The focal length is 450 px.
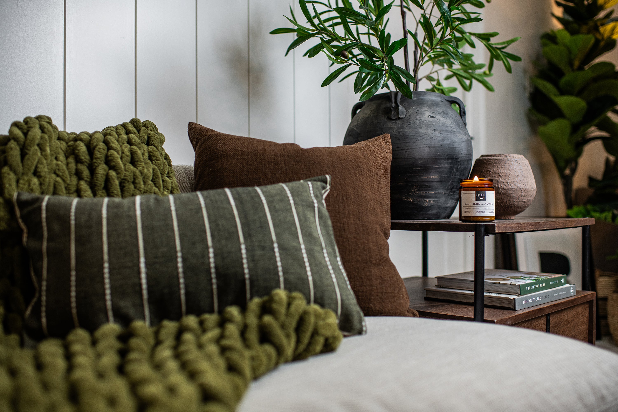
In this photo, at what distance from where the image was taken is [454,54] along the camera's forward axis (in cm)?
129

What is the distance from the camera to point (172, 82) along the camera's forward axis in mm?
1263

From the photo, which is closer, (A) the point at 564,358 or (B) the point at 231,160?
(A) the point at 564,358

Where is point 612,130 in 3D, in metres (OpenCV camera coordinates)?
(1.69, -0.42, 2.51)

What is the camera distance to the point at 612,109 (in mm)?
2484

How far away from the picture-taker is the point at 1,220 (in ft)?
2.13

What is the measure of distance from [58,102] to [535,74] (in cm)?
264

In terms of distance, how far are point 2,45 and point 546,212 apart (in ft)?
9.38

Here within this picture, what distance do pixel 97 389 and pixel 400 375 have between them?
0.32 m

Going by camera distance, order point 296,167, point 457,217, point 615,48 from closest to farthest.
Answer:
point 296,167, point 457,217, point 615,48

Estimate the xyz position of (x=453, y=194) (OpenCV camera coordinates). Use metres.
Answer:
(0.41, -0.03, 1.28)

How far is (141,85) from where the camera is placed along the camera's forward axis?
47.4 inches

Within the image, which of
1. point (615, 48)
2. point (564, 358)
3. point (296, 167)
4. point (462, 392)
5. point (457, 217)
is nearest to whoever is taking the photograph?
point (462, 392)

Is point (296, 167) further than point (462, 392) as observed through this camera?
Yes

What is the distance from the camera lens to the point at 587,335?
1335 millimetres

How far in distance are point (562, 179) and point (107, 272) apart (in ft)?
8.89

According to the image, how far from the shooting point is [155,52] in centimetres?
123

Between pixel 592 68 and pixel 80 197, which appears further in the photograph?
pixel 592 68

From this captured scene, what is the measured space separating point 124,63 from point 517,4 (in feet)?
7.55

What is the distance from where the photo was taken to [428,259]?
6.73 feet

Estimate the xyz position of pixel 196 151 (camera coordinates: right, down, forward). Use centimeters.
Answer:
(-24, -12, 98)

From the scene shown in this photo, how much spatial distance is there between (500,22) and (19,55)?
90.3 inches

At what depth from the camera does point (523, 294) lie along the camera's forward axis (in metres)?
1.12
